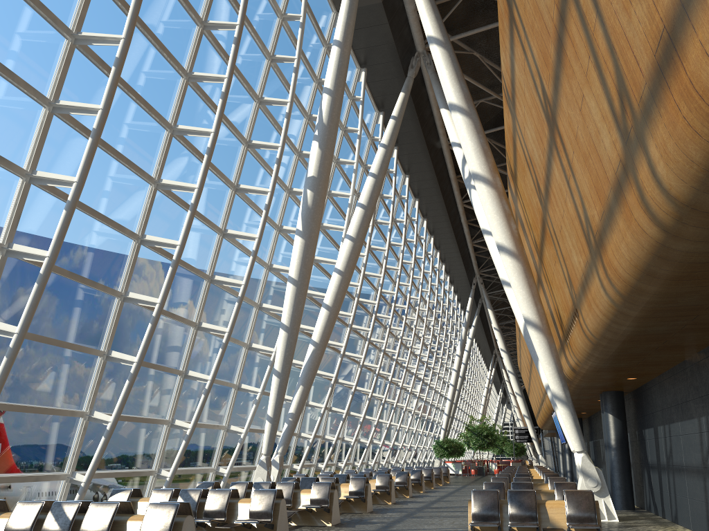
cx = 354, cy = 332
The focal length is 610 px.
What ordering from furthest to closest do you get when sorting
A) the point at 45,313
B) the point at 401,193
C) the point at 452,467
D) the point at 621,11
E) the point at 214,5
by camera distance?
the point at 452,467
the point at 401,193
the point at 214,5
the point at 45,313
the point at 621,11

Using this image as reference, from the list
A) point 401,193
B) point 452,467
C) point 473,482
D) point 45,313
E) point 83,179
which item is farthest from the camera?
point 452,467

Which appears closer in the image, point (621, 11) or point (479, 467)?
point (621, 11)

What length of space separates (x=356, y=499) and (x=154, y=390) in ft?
19.4

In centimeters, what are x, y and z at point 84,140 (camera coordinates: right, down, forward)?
(-432, -306, 976)

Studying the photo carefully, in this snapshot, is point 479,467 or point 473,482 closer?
point 473,482

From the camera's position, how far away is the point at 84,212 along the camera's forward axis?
32.9ft

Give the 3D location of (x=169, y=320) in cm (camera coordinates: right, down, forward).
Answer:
(-389, -24, 1288)

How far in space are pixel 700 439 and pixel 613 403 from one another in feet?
19.2

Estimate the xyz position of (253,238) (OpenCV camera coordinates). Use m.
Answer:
(-2.30, -2.11, 13.85)

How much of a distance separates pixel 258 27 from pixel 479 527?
11784 mm

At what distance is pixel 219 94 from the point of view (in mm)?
13033

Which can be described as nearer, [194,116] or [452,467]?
[194,116]

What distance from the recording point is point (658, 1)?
11.8 ft

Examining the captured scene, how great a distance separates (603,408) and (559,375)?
4414mm

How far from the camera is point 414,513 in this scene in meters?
15.1

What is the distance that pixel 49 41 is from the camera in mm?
8807

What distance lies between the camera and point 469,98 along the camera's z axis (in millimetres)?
13570

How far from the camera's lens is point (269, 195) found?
45.6ft

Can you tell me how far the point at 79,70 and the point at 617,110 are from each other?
8114mm

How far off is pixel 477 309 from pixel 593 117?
46.2 meters

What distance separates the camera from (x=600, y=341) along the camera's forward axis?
9657 millimetres

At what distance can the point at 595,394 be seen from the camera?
17.0m
